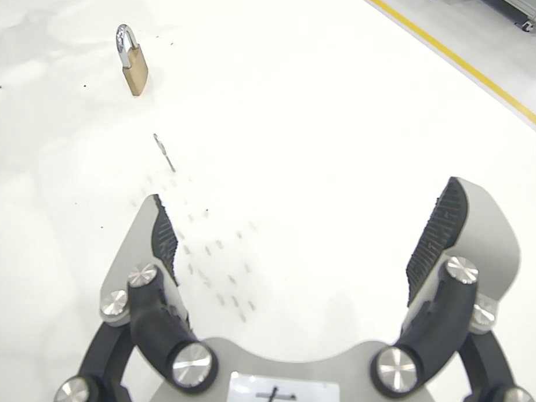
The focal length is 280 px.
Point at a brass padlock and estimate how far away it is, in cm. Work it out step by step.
Location: (134, 64)
Edge pixels: (120, 25), (142, 91)
Apparent span = sqrt((142 - 120)^2 + (91 - 25)^2) = 70 px
Physical span ≈ 6.5 cm
Distance = focal length * physical span / apparent span = 280 * 6.5 / 70 = 26.0 cm
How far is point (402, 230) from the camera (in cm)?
24.8
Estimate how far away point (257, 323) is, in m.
0.192
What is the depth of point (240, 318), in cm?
19.2
